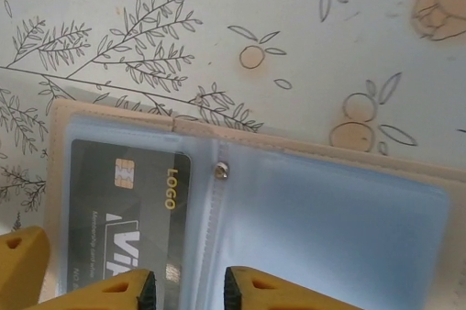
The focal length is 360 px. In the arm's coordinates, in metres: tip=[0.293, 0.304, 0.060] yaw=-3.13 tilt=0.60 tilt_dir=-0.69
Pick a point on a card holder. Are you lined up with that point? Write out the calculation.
Card holder: at (359, 232)
Where the gripper would land, going straight down: (246, 237)
Error right in the picture ≈ 0.038 m
Error up in the picture ≈ 0.007 m
Picture right, in the arm's axes = (cos(yaw), sin(yaw)) = (cos(-3.13), sin(-3.13)) = (-1.000, -0.012)
Picture up, in the arm's axes = (-sin(yaw), cos(yaw)) = (0.012, -1.000)
Move = error right · picture right + error up · picture up = 0.038 · (-1.000, -0.012) + 0.007 · (0.012, -1.000) = (-0.038, -0.007) m
New position = tip + move = (0.293, 0.304) + (-0.038, -0.007) = (0.255, 0.297) m
Length of the move = √((-0.038)² + (-0.007)²) = 0.039 m
Lined up (within 0.02 m)? 0.039 ≥ 0.02, so no
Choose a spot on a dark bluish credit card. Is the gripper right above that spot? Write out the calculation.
Dark bluish credit card: at (128, 192)
Where the gripper would land, going straight down: (246, 237)
Error right in the picture ≈ -0.043 m
Error up in the picture ≈ 0.015 m
Picture right, in the arm's axes = (cos(yaw), sin(yaw)) = (cos(-3.13), sin(-3.13)) = (-1.000, -0.012)
Picture up, in the arm's axes = (-sin(yaw), cos(yaw)) = (0.012, -1.000)
Move = error right · picture right + error up · picture up = -0.043 · (-1.000, -0.012) + 0.015 · (0.012, -1.000) = (0.043, -0.014) m
New position = tip + move = (0.293, 0.304) + (0.043, -0.014) = (0.336, 0.290) m
Length of the move = √(0.043² + (-0.014)²) = 0.045 m
Lined up (within 0.02 m)? 0.045 ≥ 0.02, so no
